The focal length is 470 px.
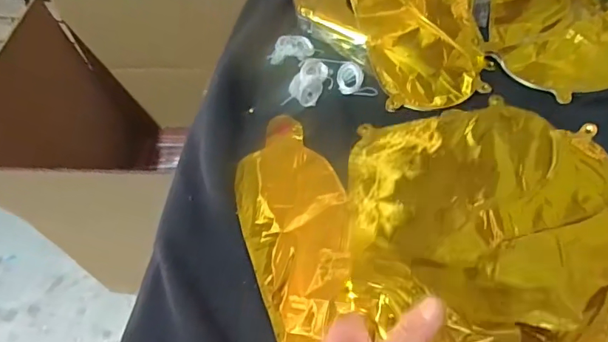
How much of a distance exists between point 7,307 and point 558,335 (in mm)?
1276

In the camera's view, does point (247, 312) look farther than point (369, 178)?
No

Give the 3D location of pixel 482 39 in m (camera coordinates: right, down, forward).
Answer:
(0.216, -0.159, 0.560)

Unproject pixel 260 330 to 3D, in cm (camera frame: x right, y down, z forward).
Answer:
(-3.6, 13.6, 40.5)

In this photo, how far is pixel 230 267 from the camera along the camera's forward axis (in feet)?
1.448

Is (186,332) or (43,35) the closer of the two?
(186,332)

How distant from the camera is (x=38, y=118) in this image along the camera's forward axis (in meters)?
0.989

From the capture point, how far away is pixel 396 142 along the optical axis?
0.495 meters

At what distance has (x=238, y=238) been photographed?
45.5cm

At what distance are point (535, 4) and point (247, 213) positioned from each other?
0.439 metres

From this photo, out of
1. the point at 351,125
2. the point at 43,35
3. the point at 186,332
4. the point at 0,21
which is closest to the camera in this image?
the point at 186,332

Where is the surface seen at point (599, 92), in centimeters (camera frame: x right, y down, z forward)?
(33.1, -8.8, 50.6)

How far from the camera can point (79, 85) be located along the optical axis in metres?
1.061

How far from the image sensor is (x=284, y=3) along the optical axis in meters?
0.635

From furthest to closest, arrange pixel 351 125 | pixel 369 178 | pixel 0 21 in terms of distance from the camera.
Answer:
pixel 0 21 → pixel 351 125 → pixel 369 178

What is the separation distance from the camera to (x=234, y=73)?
0.566 m

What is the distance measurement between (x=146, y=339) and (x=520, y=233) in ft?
1.139

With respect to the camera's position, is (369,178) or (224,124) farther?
(224,124)

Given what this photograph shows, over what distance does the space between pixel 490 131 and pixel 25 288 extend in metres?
1.232

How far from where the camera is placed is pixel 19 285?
4.172 ft

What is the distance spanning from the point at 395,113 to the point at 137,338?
1.116 feet

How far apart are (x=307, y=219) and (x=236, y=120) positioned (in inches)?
5.91

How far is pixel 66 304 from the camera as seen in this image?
120.9cm
